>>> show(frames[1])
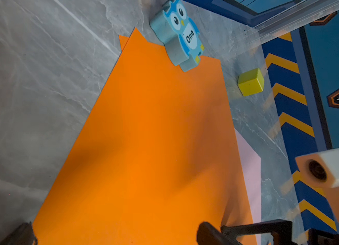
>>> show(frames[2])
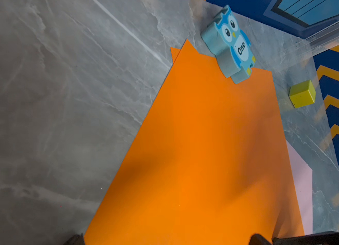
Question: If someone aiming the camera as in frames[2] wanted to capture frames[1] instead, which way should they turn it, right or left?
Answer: right

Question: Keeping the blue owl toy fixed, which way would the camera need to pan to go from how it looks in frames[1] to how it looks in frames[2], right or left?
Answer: left

